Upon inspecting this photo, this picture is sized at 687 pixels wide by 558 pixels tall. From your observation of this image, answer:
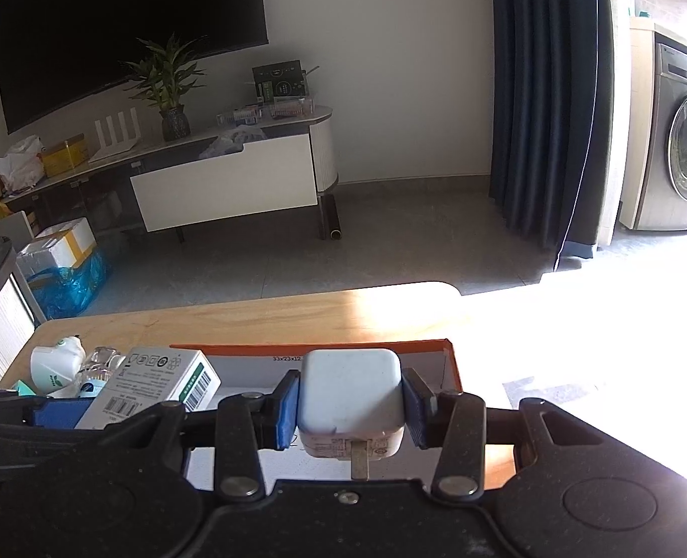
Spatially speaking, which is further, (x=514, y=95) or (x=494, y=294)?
(x=514, y=95)

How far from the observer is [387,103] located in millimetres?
1362

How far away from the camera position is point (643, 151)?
1.02 meters

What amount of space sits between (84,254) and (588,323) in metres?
1.64

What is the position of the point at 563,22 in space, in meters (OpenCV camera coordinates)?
(0.613, -0.730, 0.731)

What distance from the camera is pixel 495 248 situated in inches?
46.42

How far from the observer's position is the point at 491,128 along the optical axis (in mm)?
1394

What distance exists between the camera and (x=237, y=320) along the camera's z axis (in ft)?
1.25

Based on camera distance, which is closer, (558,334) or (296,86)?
(558,334)

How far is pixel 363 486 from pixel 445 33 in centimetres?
154.3

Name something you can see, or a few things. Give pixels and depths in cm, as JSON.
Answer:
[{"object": "orange box", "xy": [452, 363], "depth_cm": 24.4}, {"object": "white plug adapter", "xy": [350, 396], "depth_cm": 11.2}]

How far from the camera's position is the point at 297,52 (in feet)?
4.05

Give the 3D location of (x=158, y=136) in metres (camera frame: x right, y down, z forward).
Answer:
(-0.749, -0.580, 1.308)

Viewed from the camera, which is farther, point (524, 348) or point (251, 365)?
point (524, 348)

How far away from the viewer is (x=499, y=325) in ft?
2.91

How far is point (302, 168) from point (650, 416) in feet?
3.71

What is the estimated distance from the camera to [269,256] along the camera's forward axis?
127.3 cm

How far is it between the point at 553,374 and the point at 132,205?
162.8 centimetres
